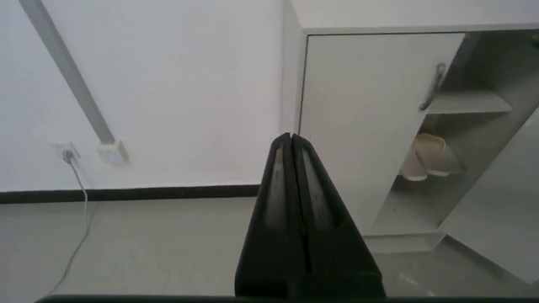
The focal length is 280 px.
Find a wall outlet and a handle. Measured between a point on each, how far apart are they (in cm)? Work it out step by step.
Wall outlet: at (113, 152), depth ~ 95.4 cm
Handle: at (440, 67), depth ~ 47.3 cm
Gap in the image plane ~ 84.7 cm
Depth gap = 95.4 - 47.3 = 48.1 cm
Distance = sqrt(gap in the image plane**2 + depth gap**2) = sqrt(84.7**2 + 48.1**2) = 97.4 cm
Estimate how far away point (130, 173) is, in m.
1.064
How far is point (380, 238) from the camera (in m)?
1.008
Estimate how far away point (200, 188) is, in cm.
111.8
